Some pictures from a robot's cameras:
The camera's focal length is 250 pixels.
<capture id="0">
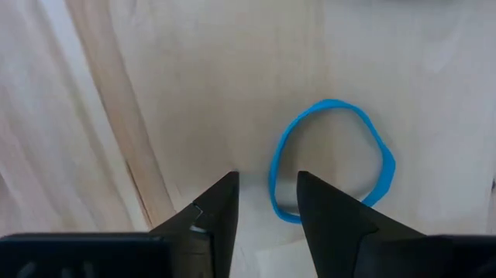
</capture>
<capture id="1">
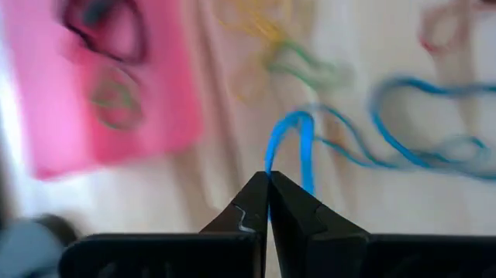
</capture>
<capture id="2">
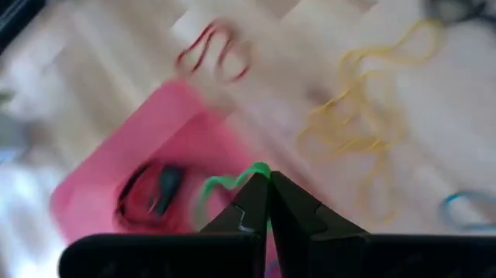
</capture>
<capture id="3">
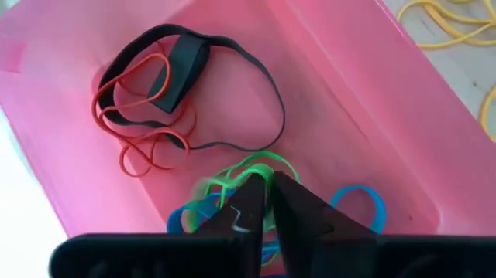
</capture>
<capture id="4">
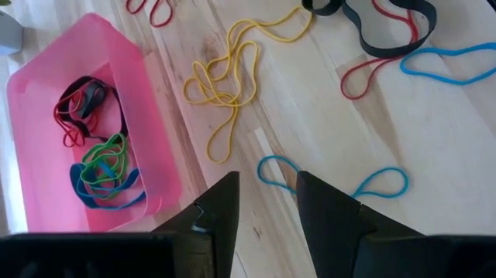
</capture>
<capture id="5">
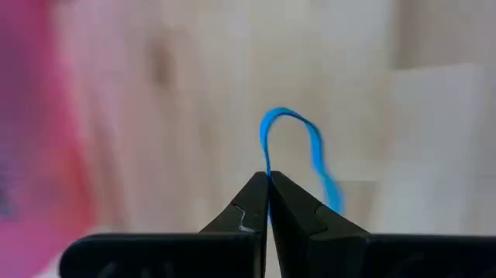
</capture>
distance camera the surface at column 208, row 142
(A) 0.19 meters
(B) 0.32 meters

(A)

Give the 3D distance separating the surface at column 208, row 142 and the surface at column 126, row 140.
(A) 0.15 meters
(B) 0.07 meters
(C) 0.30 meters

(B)

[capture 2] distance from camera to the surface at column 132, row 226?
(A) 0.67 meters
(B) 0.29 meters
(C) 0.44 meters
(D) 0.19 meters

(B)

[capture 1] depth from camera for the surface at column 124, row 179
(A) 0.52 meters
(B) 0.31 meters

(B)

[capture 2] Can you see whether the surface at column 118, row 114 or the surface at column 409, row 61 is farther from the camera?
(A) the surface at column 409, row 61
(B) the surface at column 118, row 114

(B)

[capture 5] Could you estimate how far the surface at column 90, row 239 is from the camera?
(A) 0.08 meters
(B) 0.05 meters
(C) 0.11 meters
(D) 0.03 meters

(D)

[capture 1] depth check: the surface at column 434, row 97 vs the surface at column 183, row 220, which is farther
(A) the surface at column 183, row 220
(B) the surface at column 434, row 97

(A)

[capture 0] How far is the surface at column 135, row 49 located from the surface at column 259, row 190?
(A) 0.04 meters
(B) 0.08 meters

(B)

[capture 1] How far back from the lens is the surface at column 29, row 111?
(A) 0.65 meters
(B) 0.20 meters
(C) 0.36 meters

(C)

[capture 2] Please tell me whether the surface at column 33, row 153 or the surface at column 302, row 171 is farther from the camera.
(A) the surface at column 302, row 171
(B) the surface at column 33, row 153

(B)

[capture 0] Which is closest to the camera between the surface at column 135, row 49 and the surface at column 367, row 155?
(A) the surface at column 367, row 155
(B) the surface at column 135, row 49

(B)

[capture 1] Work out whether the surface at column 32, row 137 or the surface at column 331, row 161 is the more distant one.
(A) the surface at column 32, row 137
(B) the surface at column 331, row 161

(A)

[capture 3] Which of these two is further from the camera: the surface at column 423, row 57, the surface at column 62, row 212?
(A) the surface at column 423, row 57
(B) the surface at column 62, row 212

(B)

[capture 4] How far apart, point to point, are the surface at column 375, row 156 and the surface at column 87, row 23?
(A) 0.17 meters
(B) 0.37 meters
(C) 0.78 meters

(B)

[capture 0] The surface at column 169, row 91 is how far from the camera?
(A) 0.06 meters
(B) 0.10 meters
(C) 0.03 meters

(B)

